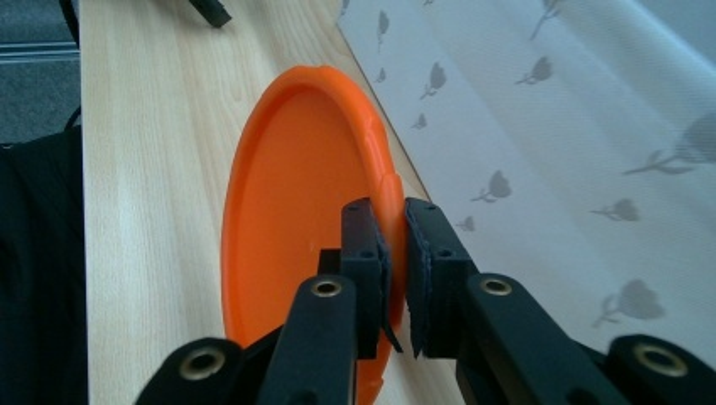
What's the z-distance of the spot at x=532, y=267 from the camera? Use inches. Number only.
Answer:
9.0
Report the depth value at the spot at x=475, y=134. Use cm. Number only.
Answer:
25.1
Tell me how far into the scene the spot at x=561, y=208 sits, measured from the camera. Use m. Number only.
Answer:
0.200
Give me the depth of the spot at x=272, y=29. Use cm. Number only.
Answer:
40.9
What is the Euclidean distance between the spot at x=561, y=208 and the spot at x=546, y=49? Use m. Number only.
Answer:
0.084
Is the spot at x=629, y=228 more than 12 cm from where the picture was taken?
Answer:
yes
